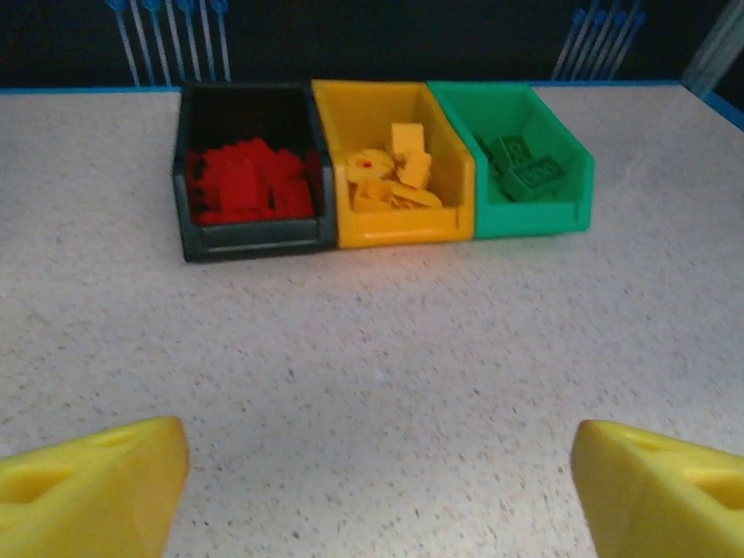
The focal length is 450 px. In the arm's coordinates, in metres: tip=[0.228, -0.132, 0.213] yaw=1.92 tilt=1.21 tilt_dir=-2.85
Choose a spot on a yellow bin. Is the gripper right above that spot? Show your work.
Yellow bin: pixel (357, 111)
Where the gripper would land: below the image
Gap right in the image ≈ -0.002 m
Gap up in the image ≈ 0.403 m
Image right, in the arm's axes = (cos(yaw), sin(yaw)) = (cos(1.92), sin(1.92)) = (-0.342, 0.940)
Image up, in the arm's axes = (-sin(yaw), cos(yaw)) = (-0.940, -0.342)
Move = gap right × image right + gap up × image up = -0.002 × (-0.342, 0.940) + 0.403 × (-0.940, -0.342) = (-0.378, -0.140) m
Target = tip + move = (0.228, -0.132) + (-0.378, -0.140) = (-0.150, -0.272) m
Distance to move = √((-0.378)² + (-0.140)²) = 0.403 m
Lined up (within 0.02 m)? 0.403 ≥ 0.02, so no
